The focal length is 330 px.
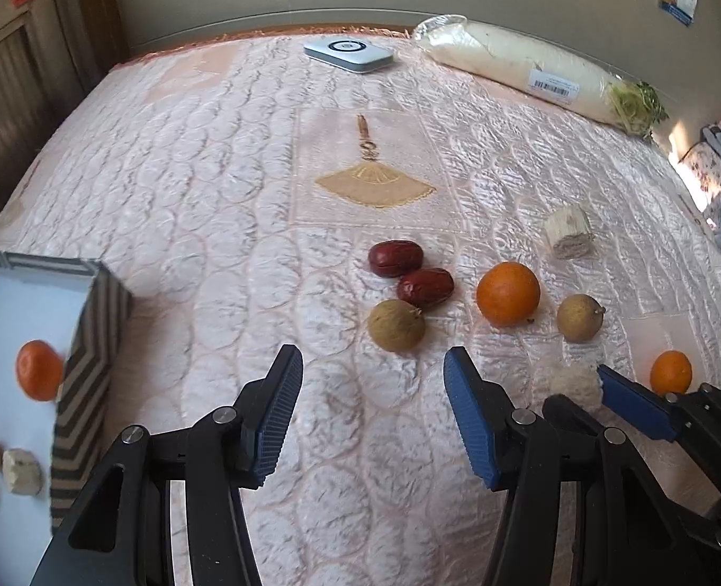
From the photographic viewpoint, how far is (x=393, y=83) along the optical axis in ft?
0.899

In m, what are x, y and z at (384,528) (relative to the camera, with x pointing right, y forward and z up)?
(0.009, 0.113, -0.101)

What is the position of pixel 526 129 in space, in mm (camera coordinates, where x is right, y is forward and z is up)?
(157, 252, 154)

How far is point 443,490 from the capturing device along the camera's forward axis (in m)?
0.121

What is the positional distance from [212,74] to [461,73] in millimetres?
287

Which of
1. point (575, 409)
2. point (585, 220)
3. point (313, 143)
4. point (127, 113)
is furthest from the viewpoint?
point (127, 113)

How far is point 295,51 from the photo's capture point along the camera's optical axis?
30.9 cm

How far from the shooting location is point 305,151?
0.707ft

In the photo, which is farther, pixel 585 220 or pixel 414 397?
pixel 585 220

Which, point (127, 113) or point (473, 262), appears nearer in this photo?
point (473, 262)

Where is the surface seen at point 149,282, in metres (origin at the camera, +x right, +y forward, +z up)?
(-0.122, 0.160, 0.005)

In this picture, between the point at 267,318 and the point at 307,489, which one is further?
the point at 267,318

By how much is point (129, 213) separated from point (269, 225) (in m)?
0.112

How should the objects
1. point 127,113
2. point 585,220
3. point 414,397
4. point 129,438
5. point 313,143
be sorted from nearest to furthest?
point 129,438 < point 414,397 < point 585,220 < point 313,143 < point 127,113

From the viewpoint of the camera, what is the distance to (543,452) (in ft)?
0.203

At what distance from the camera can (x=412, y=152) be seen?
222 mm

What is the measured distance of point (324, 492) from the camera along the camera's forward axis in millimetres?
119

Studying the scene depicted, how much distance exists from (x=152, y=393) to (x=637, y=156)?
497mm

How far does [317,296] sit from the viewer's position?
0.163 m

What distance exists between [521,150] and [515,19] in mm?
551

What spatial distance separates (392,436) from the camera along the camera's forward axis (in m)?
0.133

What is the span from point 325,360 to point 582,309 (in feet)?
0.434

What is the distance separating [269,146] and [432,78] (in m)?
0.201
